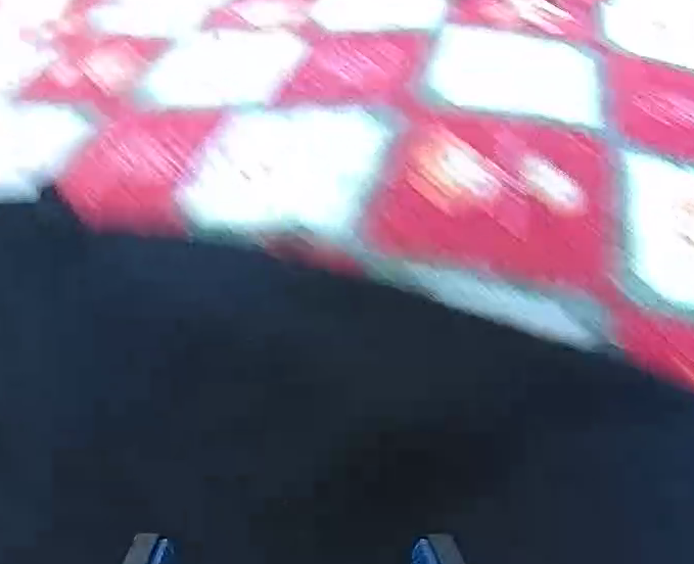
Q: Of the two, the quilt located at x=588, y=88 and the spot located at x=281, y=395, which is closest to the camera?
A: spot located at x=281, y=395
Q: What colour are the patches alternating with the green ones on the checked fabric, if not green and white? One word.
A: Red
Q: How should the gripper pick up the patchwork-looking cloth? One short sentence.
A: Pinch a fold near its edge and lift slowly so it doesn't drag or bunch up.
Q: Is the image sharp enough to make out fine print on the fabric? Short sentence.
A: No, motion blur smears the pattern and the top of the frame is overexposed.
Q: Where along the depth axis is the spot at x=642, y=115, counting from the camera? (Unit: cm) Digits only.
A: 28.1
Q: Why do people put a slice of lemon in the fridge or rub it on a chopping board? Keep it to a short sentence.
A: Lemon helps cut down lingering food smells.
